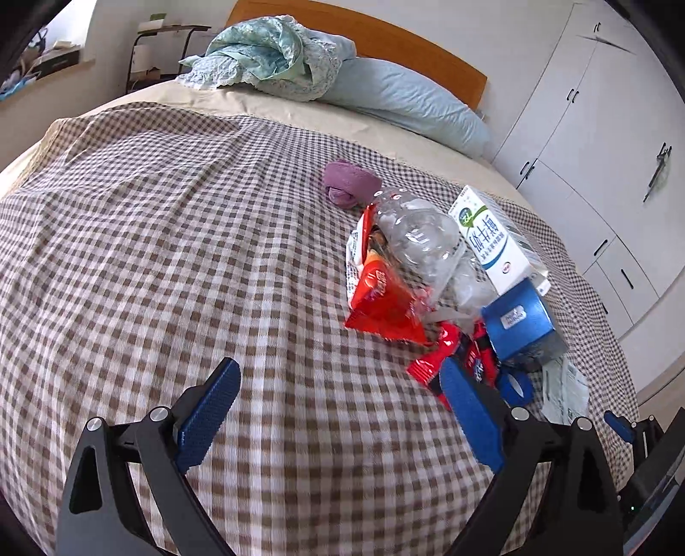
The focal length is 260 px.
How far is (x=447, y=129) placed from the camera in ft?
3.07

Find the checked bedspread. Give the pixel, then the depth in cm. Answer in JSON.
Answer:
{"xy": [171, 257], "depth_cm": 16.7}

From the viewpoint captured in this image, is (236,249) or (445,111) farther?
(445,111)

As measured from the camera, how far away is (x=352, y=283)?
0.22 m

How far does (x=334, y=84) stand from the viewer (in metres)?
0.79

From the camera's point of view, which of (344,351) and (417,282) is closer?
(344,351)

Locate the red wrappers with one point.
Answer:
[457, 353]

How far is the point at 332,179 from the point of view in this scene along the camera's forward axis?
0.31 metres

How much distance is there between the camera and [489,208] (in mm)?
361

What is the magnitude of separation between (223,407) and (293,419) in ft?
0.17

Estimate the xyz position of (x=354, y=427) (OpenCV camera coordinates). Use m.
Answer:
(0.009, 0.079, 0.135)

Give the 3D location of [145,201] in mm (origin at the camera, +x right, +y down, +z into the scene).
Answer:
(-184, -82, 192)

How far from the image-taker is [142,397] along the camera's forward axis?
10.2 centimetres

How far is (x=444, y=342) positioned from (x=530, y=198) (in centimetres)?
183.0

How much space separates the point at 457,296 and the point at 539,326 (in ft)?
0.29

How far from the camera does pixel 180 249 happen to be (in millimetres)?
174

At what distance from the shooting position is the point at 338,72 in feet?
2.56

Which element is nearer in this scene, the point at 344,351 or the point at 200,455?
the point at 200,455

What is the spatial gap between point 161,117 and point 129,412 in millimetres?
448
